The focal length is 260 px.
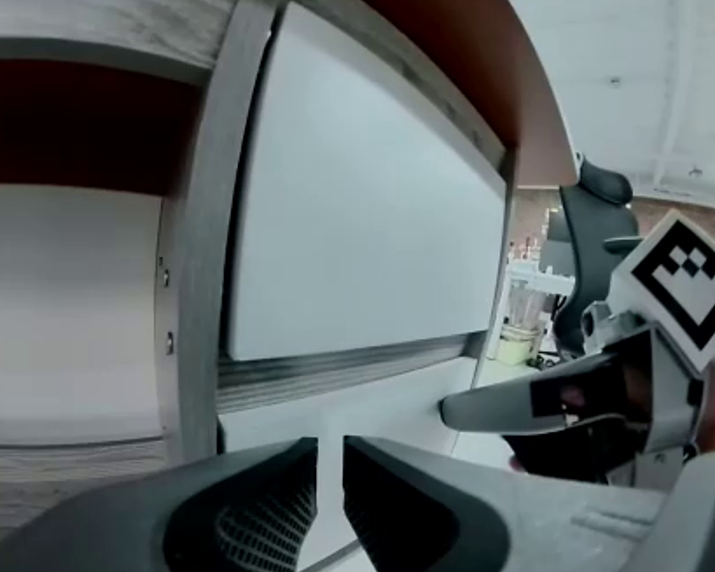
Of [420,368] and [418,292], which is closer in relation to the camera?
[418,292]

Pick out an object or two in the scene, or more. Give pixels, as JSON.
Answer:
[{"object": "office chair", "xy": [595, 224]}]

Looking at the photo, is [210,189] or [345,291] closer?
[210,189]

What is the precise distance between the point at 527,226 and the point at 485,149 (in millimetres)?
5641

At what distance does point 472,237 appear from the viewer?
0.16 metres

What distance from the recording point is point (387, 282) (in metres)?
0.11

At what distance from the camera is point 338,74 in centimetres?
8.0

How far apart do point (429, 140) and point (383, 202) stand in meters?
0.05

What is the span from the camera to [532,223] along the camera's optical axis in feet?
15.11

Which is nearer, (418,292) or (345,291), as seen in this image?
(345,291)

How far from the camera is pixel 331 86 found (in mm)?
79

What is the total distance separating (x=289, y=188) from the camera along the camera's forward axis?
7.4 cm

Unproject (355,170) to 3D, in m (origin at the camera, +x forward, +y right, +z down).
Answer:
(0.091, 0.000, -0.041)

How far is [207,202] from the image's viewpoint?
2.78 inches

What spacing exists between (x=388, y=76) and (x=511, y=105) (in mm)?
109

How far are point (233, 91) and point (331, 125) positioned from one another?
33 millimetres

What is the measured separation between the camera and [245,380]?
3.89 inches

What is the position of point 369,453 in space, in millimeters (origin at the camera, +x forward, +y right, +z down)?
(83, 5, 60)
